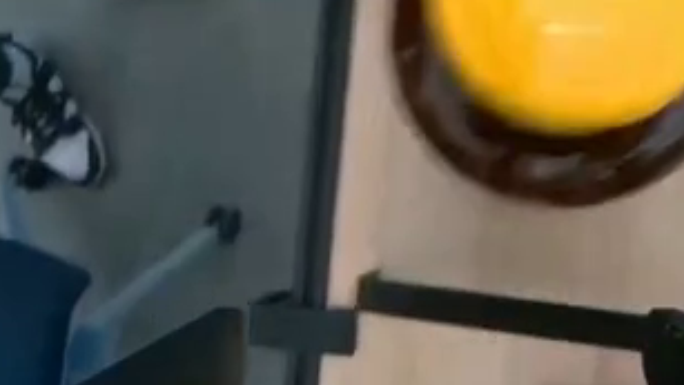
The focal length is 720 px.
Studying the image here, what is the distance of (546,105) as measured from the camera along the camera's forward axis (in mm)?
107

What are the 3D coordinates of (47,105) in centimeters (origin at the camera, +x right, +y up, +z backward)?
(-49.3, 14.6, -125.3)

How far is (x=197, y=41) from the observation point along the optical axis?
1.26 m

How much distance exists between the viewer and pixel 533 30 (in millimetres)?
105

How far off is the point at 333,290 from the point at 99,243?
3.223 ft

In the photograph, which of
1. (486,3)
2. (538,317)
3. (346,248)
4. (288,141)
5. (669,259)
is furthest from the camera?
(288,141)

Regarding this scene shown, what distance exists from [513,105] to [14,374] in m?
0.78

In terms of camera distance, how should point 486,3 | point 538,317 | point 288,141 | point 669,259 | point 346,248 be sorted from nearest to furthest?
point 486,3
point 538,317
point 669,259
point 346,248
point 288,141

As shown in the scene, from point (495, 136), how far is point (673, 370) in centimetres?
4.9

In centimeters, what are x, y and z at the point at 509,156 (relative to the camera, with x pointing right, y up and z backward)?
(3.0, 0.6, -12.9)

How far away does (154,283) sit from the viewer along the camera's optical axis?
118.1cm

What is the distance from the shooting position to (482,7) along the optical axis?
10.7 cm

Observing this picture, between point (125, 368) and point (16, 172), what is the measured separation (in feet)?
4.24

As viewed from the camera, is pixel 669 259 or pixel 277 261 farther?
pixel 277 261

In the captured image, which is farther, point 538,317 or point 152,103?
point 152,103

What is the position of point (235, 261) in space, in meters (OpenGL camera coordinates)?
(-0.179, -0.118, -1.242)

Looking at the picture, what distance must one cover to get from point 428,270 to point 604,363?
18.1 centimetres

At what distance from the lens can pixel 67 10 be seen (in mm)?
1310

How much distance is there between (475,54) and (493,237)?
14.0 cm

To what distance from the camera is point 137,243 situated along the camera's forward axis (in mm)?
1279

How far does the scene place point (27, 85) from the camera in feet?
4.07

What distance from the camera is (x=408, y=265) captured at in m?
0.25

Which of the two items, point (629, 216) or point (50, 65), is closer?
point (629, 216)
